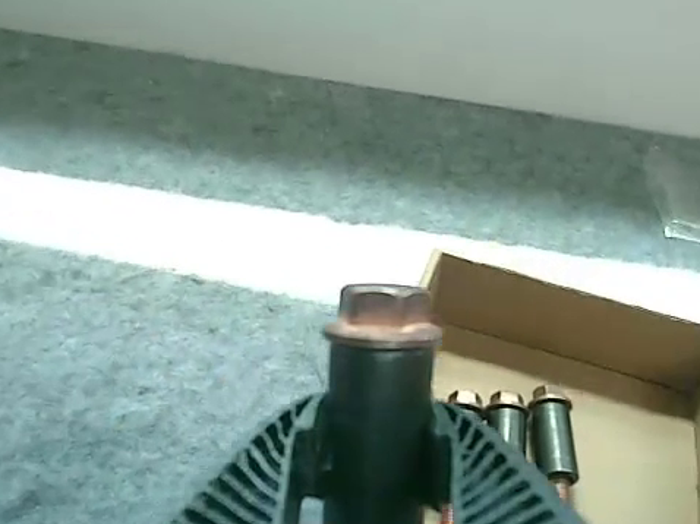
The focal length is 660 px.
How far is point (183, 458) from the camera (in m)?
0.28
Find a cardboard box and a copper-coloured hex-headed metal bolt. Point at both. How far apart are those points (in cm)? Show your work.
Cardboard box: at (669, 429), depth ≈ 31.6 cm
Copper-coloured hex-headed metal bolt: at (549, 407), depth ≈ 29.5 cm
Offset in the image plane ≈ 6.3 cm
Depth offset = 31.6 - 29.5 = 2.1 cm
Straight-line distance = √(offset in the image plane² + depth offset²) = √(6.3² + 2.1²) = 6.6 cm
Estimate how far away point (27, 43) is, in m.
0.47
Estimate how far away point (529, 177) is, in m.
0.43
